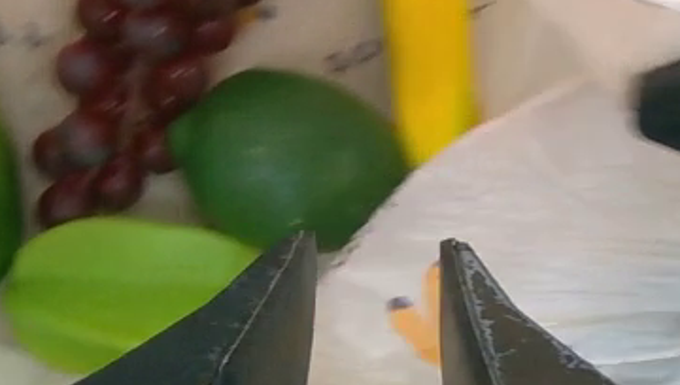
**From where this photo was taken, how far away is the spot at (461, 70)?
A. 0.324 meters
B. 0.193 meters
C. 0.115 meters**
A

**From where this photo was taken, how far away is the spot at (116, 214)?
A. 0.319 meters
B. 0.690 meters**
A

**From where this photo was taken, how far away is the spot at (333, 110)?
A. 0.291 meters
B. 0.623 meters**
A

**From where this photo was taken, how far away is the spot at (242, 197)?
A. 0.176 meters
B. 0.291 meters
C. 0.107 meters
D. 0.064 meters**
B

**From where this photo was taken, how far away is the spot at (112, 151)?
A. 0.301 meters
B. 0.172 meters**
A

